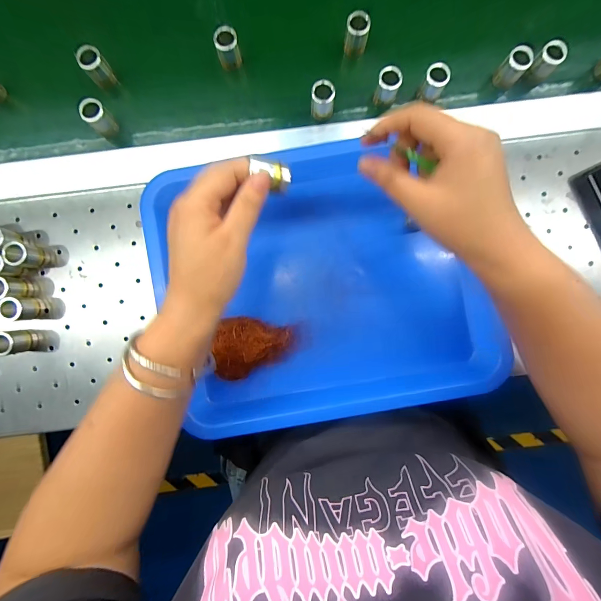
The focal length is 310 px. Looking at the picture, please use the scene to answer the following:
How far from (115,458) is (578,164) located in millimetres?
499

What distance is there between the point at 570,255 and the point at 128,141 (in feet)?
1.605

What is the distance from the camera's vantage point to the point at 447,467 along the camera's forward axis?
0.232 m

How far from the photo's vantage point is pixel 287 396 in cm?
34.6

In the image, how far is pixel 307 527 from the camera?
0.202m

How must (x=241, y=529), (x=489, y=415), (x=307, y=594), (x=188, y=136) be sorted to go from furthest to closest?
(x=489, y=415)
(x=188, y=136)
(x=241, y=529)
(x=307, y=594)

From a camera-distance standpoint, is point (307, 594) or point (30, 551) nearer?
point (307, 594)

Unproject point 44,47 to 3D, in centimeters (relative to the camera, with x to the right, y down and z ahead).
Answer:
(-29.6, -29.3, 36.3)

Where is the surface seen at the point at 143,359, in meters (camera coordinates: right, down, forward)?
(-0.104, 0.039, 0.208)

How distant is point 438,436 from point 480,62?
0.403m

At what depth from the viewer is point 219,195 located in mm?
209

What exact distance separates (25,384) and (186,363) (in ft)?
0.768

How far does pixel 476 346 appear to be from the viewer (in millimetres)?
314

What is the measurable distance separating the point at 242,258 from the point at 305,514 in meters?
0.177

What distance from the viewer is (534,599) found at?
0.522 feet

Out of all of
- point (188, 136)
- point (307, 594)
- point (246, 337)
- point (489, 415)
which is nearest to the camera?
point (307, 594)

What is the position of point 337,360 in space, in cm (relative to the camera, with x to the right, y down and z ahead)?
(4.2, 6.9, 36.2)

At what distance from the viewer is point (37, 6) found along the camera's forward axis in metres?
0.360

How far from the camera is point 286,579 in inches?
7.01

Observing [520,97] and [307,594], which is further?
[520,97]

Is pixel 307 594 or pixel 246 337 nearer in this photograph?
pixel 307 594

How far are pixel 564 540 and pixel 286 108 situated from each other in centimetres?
41.7

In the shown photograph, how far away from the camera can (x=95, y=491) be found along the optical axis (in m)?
0.219
